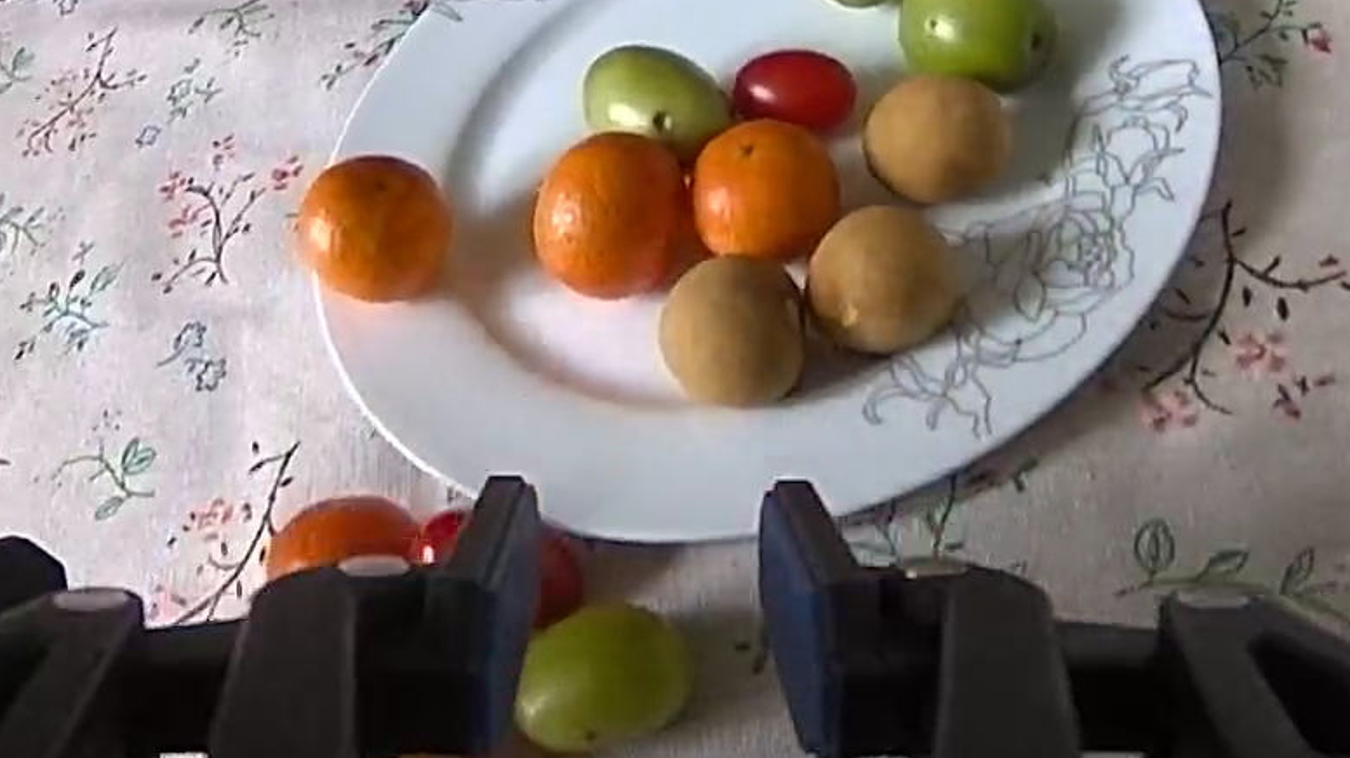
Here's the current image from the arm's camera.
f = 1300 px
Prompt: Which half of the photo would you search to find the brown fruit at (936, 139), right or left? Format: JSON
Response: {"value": "right"}

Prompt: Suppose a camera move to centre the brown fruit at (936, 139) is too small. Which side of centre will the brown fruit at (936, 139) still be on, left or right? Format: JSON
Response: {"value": "right"}

